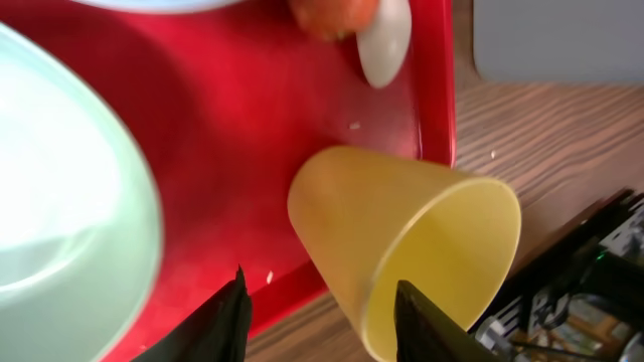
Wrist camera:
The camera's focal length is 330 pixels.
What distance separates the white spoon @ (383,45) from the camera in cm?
15.6
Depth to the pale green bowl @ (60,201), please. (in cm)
12.2
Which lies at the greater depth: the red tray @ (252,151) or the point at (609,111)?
point at (609,111)
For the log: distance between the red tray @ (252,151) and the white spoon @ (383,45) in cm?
8.1
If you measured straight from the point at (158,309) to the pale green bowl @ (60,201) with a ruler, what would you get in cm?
6.8
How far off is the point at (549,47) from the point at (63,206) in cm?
23.6
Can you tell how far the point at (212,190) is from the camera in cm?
15.1
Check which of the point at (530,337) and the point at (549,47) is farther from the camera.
point at (530,337)
